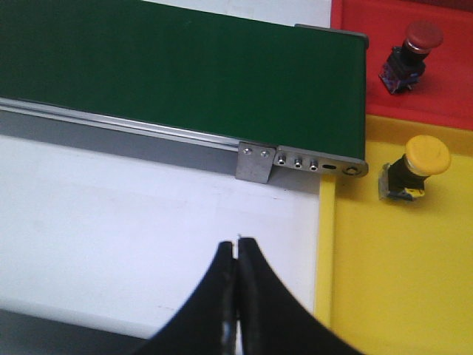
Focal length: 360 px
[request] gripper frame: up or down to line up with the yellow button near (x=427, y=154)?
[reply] Down.
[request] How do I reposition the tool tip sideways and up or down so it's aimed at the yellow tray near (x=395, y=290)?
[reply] Right by 14.0 cm, down by 14.7 cm.
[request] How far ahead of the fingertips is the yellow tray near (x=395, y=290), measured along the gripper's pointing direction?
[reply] 17.4 cm.
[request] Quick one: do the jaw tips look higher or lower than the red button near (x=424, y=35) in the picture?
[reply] Lower.
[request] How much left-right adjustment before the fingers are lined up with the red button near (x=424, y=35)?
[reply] Right by 19.0 cm.
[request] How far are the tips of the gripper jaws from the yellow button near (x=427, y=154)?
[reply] 25.8 cm.
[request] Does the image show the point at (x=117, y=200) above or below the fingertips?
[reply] Above.
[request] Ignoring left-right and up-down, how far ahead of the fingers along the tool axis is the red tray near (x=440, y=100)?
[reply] 34.1 cm.
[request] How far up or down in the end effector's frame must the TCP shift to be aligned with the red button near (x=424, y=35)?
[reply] Up by 6.7 cm.
